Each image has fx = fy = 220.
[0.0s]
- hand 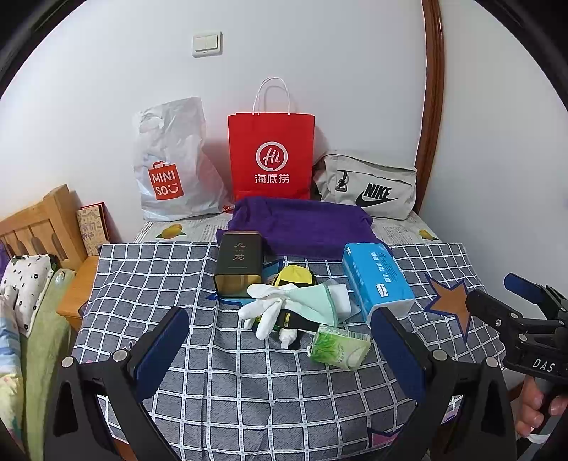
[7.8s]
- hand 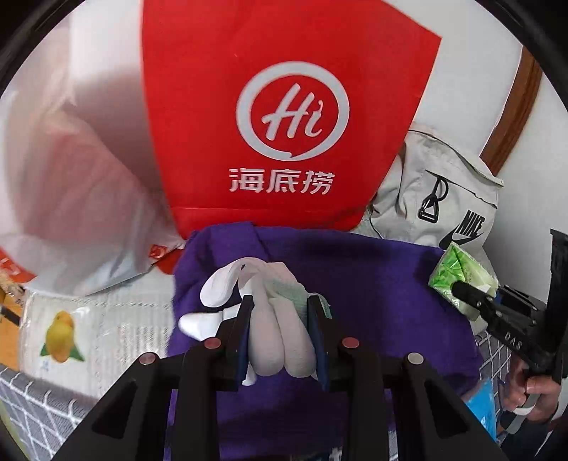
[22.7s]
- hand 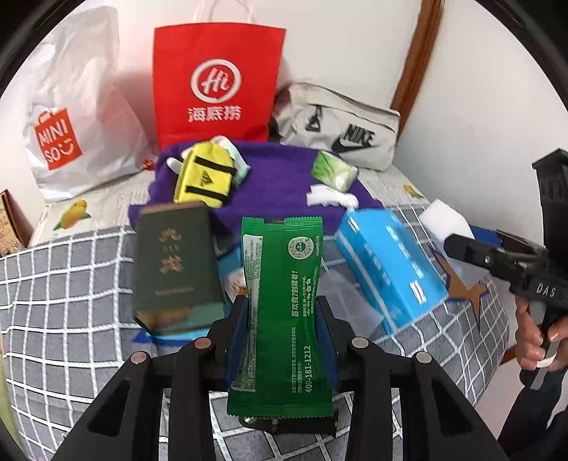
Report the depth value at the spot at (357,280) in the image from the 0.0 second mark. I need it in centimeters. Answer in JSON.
{"value_cm": 36.7}
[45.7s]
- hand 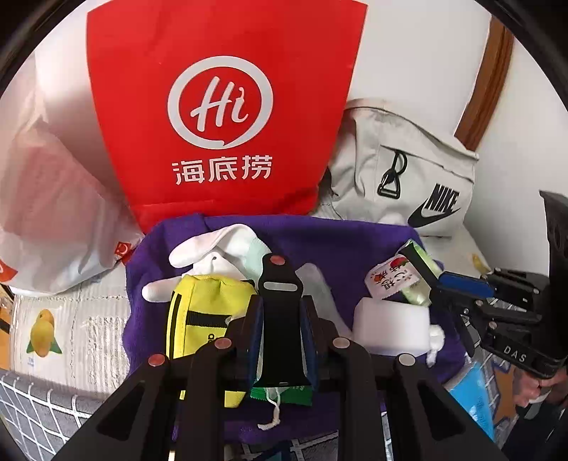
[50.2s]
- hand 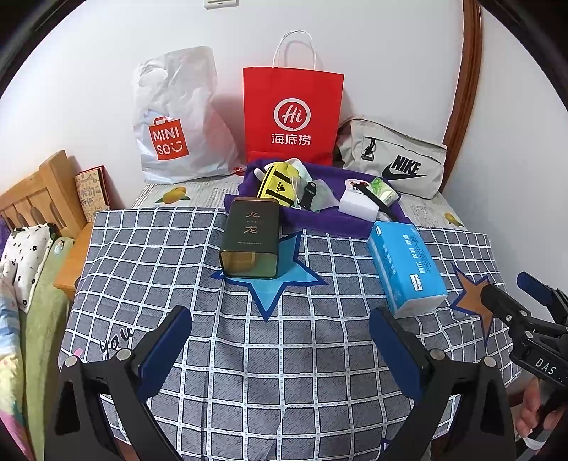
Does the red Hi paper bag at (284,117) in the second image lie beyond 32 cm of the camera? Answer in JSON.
{"value": false}
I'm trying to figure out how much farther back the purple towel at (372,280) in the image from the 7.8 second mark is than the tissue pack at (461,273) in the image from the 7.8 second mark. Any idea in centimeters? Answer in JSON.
{"value_cm": 8.4}
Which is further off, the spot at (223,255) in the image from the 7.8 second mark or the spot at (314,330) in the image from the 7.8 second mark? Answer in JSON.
{"value": "spot at (223,255) in the image from the 7.8 second mark"}
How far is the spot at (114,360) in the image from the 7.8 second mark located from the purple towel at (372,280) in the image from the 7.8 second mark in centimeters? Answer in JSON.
{"value_cm": 30.3}
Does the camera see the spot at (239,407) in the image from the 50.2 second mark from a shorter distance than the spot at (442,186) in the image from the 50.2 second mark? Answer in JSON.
{"value": true}
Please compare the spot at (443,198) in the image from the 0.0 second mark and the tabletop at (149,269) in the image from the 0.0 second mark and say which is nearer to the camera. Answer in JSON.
{"value": "tabletop at (149,269) in the image from the 0.0 second mark"}
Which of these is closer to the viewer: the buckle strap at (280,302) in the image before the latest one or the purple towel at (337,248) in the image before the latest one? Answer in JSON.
{"value": "buckle strap"}
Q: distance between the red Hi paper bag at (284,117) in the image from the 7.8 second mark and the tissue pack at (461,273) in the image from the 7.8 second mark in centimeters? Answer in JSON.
{"value_cm": 22.0}
